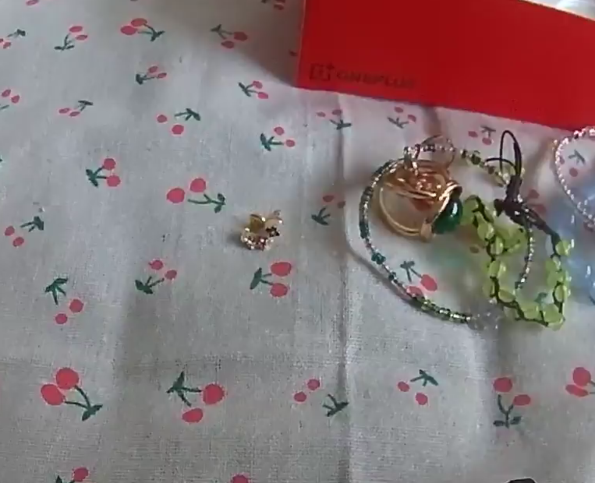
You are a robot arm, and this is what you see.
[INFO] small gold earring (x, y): <263, 231>
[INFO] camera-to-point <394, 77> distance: 0.216 m
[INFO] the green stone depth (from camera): 0.185 m
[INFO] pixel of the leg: not visible
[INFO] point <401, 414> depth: 0.149 m
